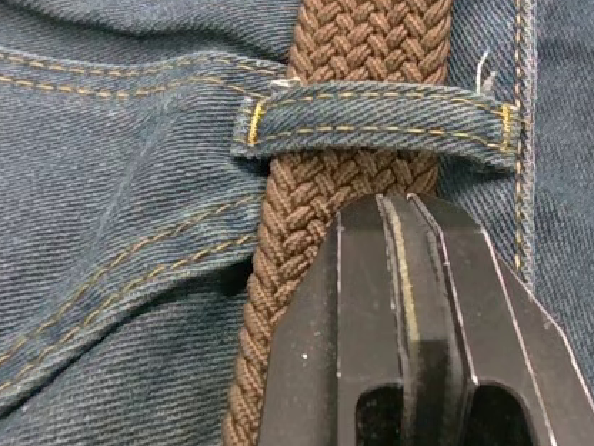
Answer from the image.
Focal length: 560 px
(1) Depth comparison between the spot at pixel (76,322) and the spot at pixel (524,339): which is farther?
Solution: The spot at pixel (76,322).
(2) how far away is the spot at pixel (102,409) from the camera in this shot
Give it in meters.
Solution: 0.087 m.
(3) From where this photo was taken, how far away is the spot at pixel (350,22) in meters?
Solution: 0.099 m.
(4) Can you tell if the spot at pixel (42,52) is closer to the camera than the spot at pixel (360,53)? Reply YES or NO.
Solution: NO.
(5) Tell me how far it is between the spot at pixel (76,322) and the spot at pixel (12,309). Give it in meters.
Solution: 0.015 m.
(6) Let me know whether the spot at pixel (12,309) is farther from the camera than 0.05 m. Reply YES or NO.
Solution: YES.
